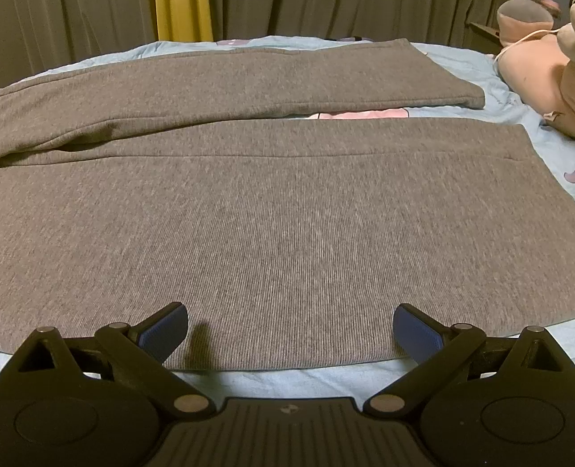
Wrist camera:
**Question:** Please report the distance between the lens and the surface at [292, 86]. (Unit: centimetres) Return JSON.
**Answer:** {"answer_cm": 36.2}

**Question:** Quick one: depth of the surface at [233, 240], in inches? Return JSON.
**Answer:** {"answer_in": 7.9}

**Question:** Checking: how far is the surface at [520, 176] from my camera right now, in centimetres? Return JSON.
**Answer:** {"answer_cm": 26.0}

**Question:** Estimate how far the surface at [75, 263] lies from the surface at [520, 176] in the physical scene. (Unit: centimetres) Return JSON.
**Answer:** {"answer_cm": 37.7}

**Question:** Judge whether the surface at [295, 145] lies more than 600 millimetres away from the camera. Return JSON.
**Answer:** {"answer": false}

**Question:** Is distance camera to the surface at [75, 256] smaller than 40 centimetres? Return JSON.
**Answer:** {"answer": true}

